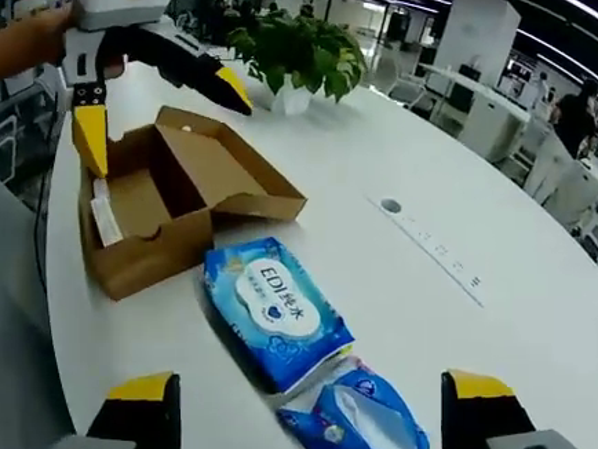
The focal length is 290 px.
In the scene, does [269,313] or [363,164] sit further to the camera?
[363,164]

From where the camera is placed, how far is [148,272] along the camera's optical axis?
0.320 m

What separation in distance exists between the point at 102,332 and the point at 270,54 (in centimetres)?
67.6

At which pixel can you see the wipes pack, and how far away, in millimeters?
(277, 309), 294 millimeters

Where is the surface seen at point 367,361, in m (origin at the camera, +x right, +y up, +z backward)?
(0.079, -0.159, -0.305)

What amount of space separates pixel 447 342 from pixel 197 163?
44.8 cm

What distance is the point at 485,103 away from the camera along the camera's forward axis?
2.346 meters

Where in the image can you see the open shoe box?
[174, 194]

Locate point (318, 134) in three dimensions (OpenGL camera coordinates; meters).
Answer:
(0.049, 0.231, -0.716)

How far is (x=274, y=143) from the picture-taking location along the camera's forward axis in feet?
2.114

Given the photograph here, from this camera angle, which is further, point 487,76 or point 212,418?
point 487,76

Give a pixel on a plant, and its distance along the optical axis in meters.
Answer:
(301, 51), 0.627 meters

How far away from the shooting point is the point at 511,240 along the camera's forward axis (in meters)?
0.528

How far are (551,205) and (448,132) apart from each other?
1820mm

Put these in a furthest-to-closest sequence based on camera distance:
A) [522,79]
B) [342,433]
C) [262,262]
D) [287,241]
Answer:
[522,79] → [287,241] → [262,262] → [342,433]

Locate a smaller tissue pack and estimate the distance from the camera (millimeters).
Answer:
[356, 427], 198 millimeters

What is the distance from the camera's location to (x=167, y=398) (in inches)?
3.21

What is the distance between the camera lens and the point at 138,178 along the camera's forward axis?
493 mm

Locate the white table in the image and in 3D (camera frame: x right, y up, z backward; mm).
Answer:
(488, 338), at (281, -164, -340)

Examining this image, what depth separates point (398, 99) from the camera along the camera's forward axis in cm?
251.2

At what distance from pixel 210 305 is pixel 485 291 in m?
0.430

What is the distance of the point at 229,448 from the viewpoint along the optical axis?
0.215 metres
